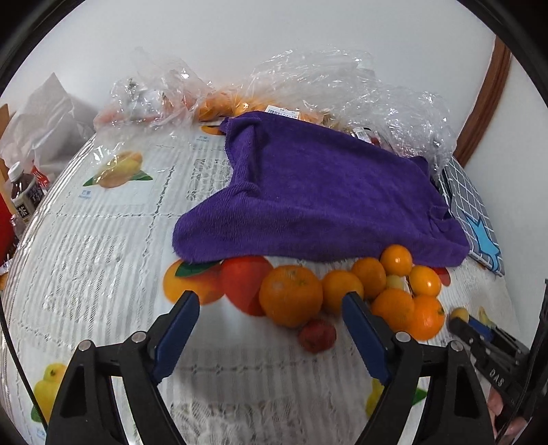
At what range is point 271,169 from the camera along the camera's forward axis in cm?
23.6

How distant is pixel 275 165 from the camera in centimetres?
24.3

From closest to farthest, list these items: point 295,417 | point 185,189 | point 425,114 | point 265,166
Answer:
1. point 295,417
2. point 185,189
3. point 265,166
4. point 425,114

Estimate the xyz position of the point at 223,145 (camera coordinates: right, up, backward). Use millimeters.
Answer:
(-63, 122, -256)

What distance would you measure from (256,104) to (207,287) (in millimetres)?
313

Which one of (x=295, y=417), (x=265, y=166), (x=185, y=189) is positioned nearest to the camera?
(x=295, y=417)

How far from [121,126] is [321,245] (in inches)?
10.11

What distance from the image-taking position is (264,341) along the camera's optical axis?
12.5 centimetres

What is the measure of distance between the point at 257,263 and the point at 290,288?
0.044 meters

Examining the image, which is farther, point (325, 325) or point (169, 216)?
point (169, 216)

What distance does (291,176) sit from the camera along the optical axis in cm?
23.5

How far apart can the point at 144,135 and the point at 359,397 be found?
35.9 cm

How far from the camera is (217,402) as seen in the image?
0.306 feet

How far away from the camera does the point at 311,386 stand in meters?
0.111

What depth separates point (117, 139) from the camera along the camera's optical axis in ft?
0.564

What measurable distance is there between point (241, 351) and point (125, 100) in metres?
0.305

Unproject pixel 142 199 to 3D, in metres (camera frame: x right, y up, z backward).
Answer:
(-0.122, 0.036, -0.171)

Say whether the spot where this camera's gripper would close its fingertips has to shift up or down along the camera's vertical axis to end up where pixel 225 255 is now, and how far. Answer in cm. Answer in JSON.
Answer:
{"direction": "up", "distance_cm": 2.1}

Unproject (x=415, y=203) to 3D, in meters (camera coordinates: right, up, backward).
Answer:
(0.236, 0.055, -0.282)

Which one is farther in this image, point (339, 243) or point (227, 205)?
point (339, 243)

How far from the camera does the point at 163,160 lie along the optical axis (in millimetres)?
213

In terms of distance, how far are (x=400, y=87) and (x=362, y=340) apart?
1.430 feet

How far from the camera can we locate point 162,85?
0.210 metres

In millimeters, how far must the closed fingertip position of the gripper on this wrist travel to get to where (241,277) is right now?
28

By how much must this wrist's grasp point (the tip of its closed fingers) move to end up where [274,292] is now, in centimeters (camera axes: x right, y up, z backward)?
(0.2, 0.2, 0.8)

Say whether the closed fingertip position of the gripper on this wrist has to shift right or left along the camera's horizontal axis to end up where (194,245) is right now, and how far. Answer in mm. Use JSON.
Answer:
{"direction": "left", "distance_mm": 54}

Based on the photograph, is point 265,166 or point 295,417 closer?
point 295,417
